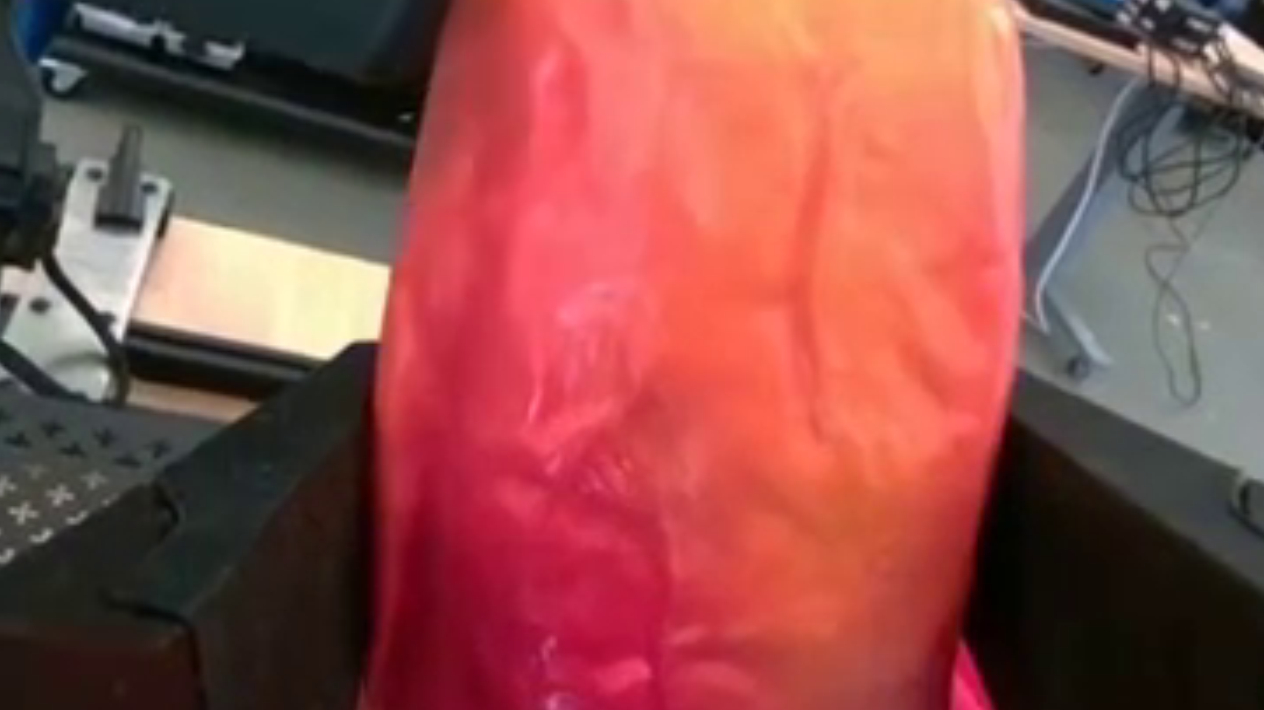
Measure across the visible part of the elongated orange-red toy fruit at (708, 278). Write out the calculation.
Physical size ≈ 4.9 cm
Edge pixels: (398, 267), (1018, 289)
Size in pixels = sqrt((1018 - 398)^2 + (289 - 267)^2) = 620 px
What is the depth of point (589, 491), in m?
0.082
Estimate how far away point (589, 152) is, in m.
0.083
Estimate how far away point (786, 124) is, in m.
0.083
